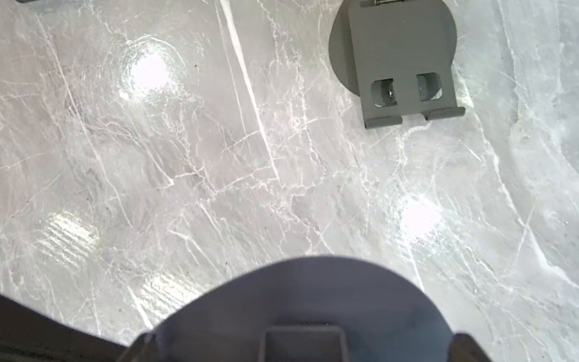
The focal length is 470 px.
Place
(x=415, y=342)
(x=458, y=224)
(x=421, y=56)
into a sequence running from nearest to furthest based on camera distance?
1. (x=415, y=342)
2. (x=421, y=56)
3. (x=458, y=224)

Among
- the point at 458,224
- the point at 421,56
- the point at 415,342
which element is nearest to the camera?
the point at 415,342

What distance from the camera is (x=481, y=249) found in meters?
0.305

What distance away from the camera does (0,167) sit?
32.7 cm

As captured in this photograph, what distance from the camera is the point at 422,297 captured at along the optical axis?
11.0 cm

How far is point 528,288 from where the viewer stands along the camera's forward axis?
11.94 inches

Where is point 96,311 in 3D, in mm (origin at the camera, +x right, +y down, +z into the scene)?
(-124, 74, 323)

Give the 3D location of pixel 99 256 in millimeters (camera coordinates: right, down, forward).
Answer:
(-123, 43, 323)

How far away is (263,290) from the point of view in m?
0.112

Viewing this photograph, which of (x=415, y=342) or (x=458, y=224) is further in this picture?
(x=458, y=224)

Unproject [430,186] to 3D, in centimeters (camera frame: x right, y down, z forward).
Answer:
(9.2, 0.2, 30.7)

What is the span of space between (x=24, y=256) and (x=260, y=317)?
0.274 m

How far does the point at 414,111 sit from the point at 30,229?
0.261m

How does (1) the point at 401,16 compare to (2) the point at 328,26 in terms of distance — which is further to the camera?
(2) the point at 328,26

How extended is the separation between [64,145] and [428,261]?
0.252m

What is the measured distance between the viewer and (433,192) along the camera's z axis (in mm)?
307

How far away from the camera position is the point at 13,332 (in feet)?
0.338

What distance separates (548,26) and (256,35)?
7.87 inches

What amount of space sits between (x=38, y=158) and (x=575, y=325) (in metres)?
0.361

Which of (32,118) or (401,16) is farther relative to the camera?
(32,118)

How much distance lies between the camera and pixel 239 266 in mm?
316

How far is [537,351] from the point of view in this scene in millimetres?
304

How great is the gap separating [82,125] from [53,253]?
0.079 metres
